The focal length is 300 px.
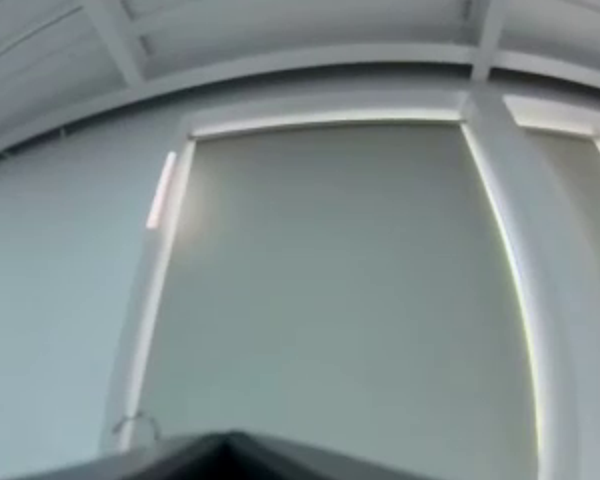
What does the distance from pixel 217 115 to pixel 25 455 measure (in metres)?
1.97

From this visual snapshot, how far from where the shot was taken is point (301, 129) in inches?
68.62

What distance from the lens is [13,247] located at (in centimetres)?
124.8

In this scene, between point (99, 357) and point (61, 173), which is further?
point (61, 173)

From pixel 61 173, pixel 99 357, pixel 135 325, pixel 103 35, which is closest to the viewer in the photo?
pixel 99 357

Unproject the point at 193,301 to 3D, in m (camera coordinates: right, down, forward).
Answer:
(-0.452, 0.257, 1.207)

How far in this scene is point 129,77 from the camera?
5.030ft

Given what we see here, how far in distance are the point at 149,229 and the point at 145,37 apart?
1.25m

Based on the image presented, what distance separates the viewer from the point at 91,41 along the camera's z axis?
1.45 m

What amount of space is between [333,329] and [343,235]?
0.42m

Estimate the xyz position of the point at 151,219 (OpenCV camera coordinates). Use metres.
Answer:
(-0.658, -0.111, 1.245)

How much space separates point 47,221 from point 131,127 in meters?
0.80

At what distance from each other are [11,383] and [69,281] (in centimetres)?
54.8

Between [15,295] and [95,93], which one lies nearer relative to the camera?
[15,295]

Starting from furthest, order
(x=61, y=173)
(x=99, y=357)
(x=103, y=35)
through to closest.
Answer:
(x=61, y=173) > (x=103, y=35) > (x=99, y=357)

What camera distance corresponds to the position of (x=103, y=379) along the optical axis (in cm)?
84.4

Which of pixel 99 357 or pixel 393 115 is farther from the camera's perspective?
pixel 393 115

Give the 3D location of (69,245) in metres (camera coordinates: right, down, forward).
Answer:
(-1.121, -0.010, 1.205)

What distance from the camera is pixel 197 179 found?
1.60 metres

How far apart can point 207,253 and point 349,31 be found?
1.46m

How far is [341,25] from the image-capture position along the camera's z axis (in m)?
1.58

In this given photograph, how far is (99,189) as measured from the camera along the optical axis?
140.0 cm

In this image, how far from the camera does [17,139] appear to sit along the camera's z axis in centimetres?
169.4
